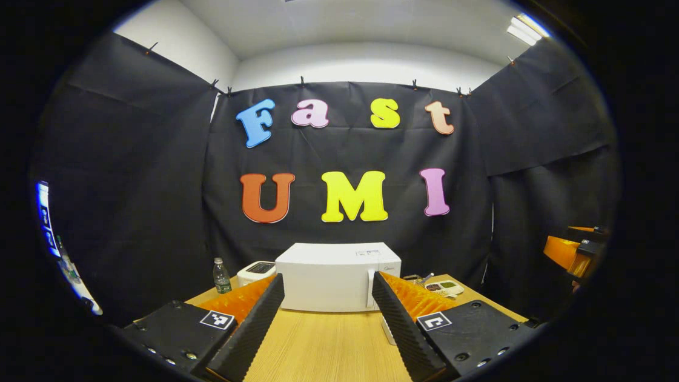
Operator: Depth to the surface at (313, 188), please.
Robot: Roughly 97.4 centimeters
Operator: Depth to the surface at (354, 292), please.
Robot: Roughly 51.9 centimeters
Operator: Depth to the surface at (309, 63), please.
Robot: Roughly 144.6 centimeters
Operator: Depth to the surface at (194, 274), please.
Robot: Roughly 68.7 centimeters
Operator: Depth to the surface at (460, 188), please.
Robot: Roughly 97.0 centimeters
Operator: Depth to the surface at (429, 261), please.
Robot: Roughly 90.7 centimeters
